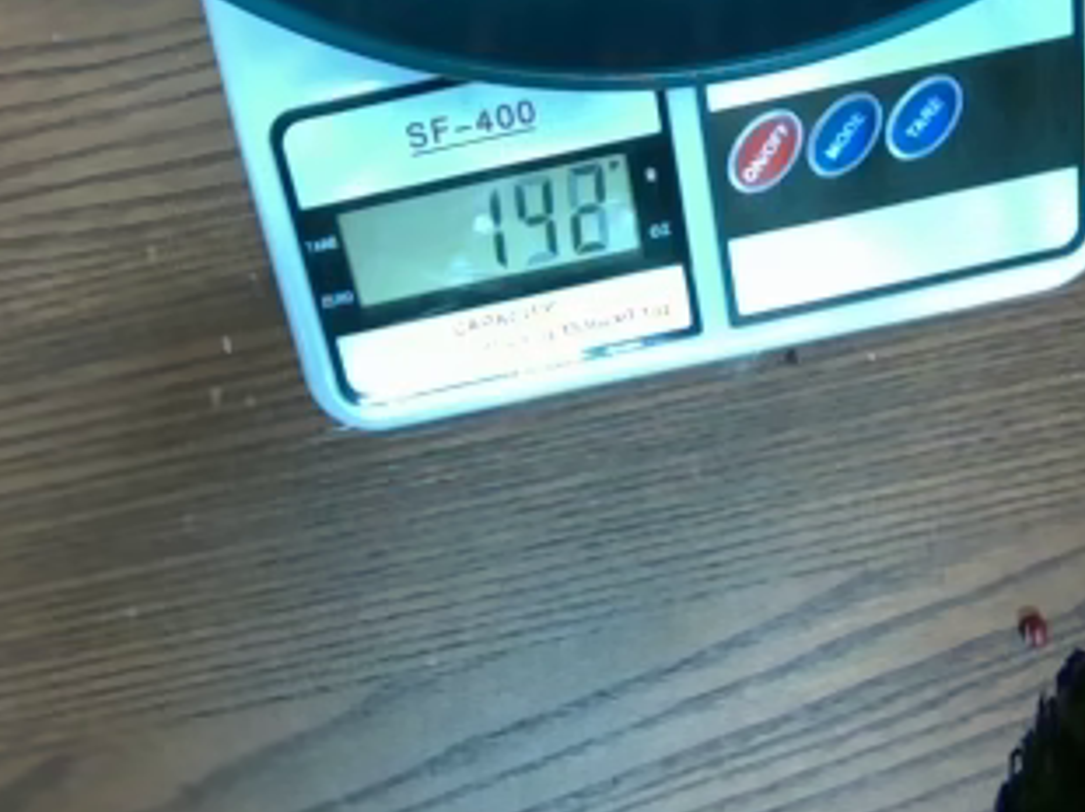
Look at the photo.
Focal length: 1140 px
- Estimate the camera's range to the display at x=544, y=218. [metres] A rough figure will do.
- 0.20 metres
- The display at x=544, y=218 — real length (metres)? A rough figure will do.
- 0.05 metres
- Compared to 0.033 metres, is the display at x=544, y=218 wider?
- No
